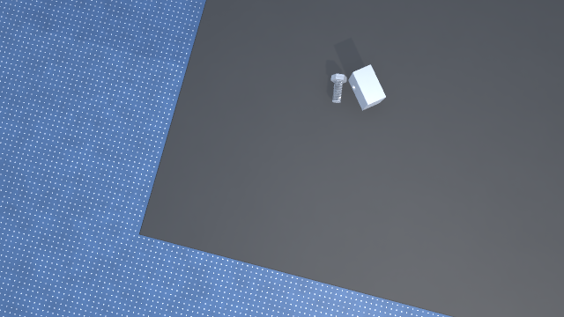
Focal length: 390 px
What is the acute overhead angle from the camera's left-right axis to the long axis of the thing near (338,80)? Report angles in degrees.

About 83°.

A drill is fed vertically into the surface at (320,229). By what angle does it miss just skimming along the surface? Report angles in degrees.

About 90°.

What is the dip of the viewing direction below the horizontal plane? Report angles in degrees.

About 85°.

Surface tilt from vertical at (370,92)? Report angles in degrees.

About 90°.

